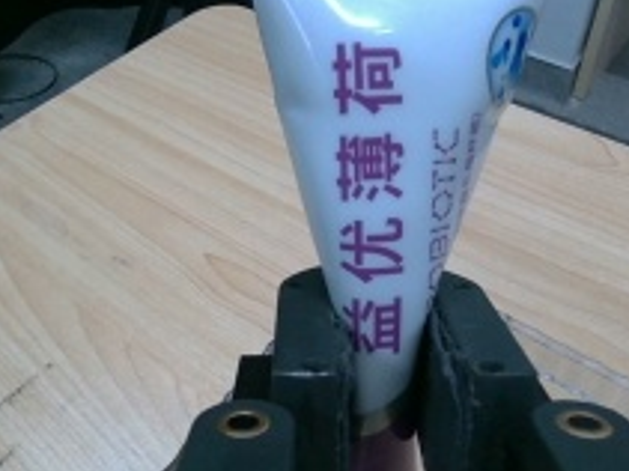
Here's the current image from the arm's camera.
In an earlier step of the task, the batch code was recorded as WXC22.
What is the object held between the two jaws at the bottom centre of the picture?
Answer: A white tube with purple lettering
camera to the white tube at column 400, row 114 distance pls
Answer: 7.4 centimetres
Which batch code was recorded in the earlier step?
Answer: WXC22
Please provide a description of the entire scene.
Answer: A black gripper holds a white tube printed with purple Chinese characters above a light wood-grain surface. A blue circular emblem is visible near the upper right edge of the tube. A dark floor area and a thin cable appear in the background at the upper left.
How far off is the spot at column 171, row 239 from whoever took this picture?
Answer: 29.8 centimetres
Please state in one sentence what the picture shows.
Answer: The picture shows a black two-jawed gripper grasping a white tube with purple writing over a wooden tabletop.
